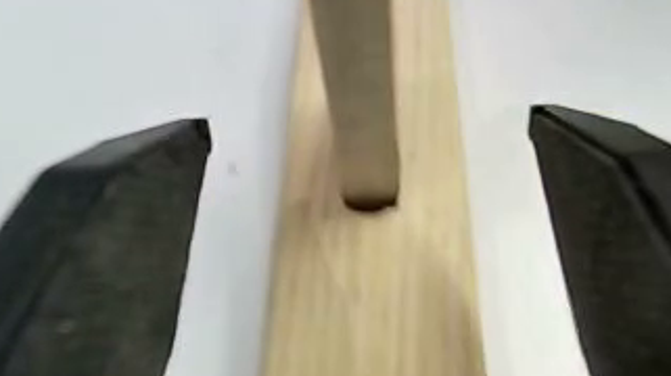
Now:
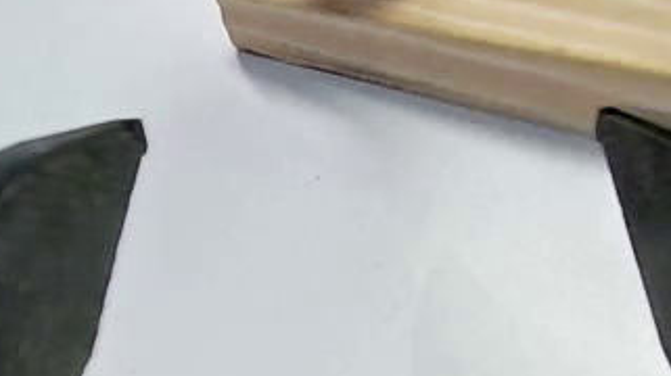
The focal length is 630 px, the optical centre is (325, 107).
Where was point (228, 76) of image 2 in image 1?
out of view
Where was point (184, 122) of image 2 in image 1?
out of view
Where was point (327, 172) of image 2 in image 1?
out of view
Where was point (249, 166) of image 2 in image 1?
out of view
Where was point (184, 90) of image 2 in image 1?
out of view
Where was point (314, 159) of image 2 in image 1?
out of view
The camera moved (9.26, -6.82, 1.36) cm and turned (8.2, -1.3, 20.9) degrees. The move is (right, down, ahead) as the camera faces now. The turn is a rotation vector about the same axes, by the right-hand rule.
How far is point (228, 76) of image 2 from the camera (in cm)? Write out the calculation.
Match in image 1: out of view, so can't triangulate
Estimated depth ~ 22.9 cm
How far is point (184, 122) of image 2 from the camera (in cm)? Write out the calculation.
Match in image 1: out of view, so can't triangulate
Estimated depth ~ 21.8 cm
